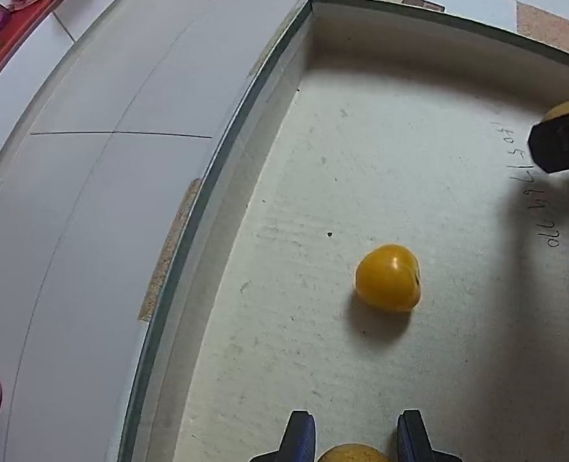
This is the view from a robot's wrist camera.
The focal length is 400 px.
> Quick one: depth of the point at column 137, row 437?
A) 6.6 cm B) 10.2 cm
B) 10.2 cm
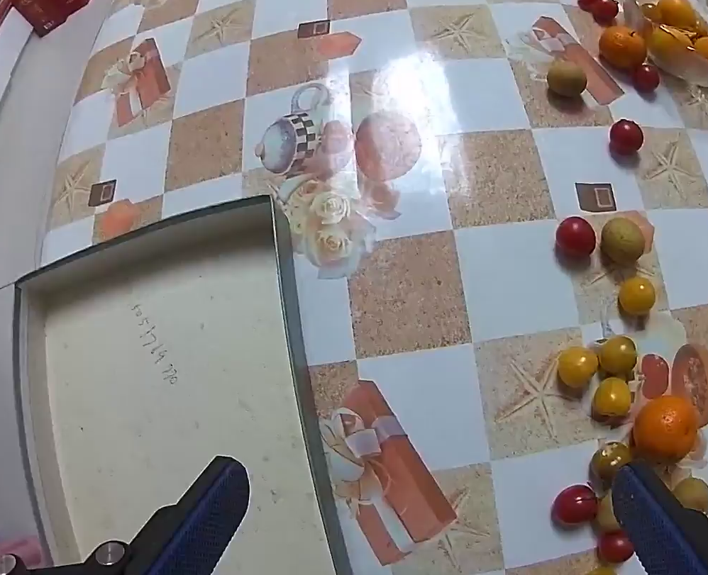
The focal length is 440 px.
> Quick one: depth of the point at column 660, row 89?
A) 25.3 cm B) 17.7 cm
A) 25.3 cm
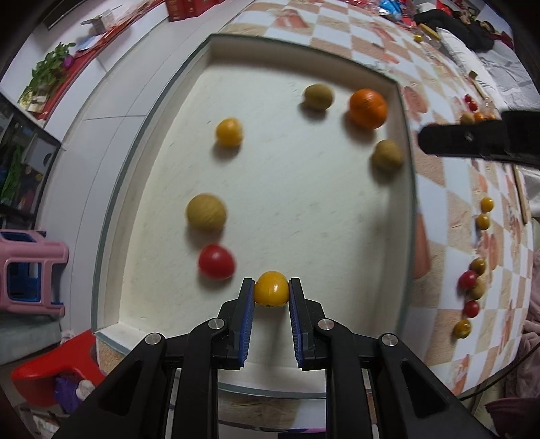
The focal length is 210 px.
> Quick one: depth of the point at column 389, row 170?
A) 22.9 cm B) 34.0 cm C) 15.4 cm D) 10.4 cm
C) 15.4 cm
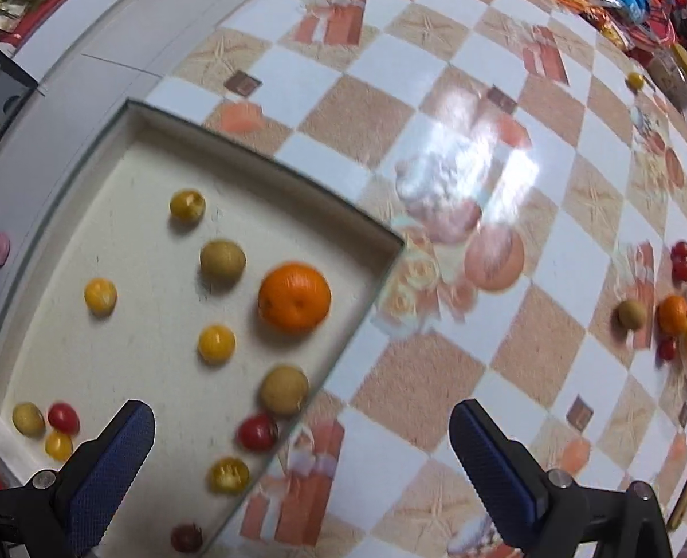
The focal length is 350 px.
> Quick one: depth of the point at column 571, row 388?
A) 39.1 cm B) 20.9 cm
B) 20.9 cm
